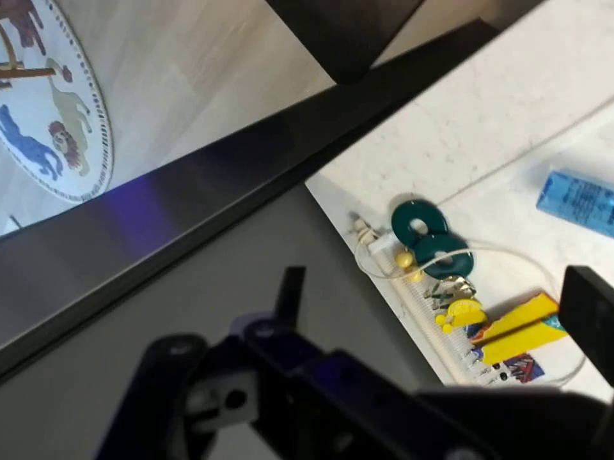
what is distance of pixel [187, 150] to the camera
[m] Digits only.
2.138

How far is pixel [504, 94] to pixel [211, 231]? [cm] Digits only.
28.9

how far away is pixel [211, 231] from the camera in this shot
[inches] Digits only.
18.3

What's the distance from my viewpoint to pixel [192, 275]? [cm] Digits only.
43.6

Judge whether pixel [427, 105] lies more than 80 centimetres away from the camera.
no

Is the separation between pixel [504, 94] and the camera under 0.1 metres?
no

